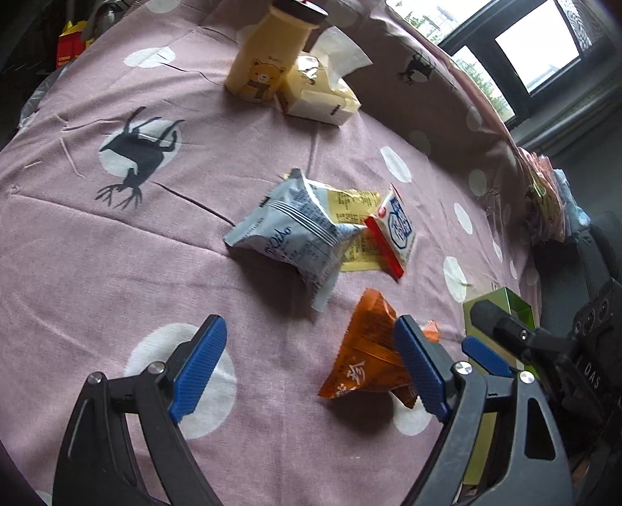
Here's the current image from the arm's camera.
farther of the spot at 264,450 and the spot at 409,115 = spot at 409,115
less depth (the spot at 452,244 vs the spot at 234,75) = spot at 234,75
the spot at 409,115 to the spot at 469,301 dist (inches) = 15.3
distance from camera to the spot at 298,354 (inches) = 6.1
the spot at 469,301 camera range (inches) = 11.0
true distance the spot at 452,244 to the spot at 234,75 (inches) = 15.2
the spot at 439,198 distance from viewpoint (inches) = 15.0
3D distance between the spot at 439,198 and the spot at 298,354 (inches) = 14.4
